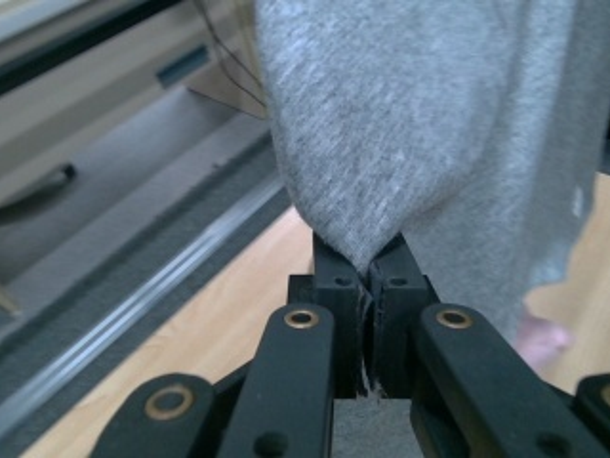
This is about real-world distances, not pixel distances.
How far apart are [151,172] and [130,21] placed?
81.3cm

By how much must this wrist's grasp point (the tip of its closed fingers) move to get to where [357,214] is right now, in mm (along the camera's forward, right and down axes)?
(-20, 0, -10)

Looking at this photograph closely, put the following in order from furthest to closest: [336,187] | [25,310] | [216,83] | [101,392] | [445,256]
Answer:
[216,83]
[25,310]
[101,392]
[445,256]
[336,187]

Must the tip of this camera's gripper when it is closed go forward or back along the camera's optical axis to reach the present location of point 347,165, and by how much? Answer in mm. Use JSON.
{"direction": "back", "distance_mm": 23}

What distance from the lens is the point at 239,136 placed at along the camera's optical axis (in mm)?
1681

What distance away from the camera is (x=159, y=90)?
135.3cm

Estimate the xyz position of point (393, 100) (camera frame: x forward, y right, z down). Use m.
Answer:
(0.088, 0.019, -0.028)

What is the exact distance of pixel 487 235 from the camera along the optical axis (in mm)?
132

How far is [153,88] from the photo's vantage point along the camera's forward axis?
1.334 meters

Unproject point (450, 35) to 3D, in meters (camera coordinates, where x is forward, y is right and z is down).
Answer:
(0.092, 0.033, -0.044)

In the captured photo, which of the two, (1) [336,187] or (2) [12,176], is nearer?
(1) [336,187]

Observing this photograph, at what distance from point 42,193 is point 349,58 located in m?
1.891

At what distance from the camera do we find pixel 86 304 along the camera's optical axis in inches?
49.88

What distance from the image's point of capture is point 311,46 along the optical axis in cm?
8.3

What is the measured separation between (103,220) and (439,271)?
1561 millimetres

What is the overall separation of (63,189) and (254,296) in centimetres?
148.6

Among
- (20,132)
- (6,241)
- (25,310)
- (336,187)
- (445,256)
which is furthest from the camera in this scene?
(6,241)

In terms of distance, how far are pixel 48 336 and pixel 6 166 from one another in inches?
19.62

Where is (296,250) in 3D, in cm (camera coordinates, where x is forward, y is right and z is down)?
(52.2, -1.1, 2.8)

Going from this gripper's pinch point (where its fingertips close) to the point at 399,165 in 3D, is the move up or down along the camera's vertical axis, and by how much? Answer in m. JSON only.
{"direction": "up", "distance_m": 0.021}

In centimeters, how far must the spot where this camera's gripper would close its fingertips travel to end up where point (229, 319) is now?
38.7

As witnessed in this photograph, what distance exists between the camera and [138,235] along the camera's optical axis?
1.413 m

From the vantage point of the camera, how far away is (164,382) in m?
0.061

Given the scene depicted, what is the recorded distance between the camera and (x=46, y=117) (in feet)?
3.764

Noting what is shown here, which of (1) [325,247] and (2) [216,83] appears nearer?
(1) [325,247]

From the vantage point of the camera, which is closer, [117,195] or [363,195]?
[363,195]

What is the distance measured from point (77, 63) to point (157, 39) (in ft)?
0.828
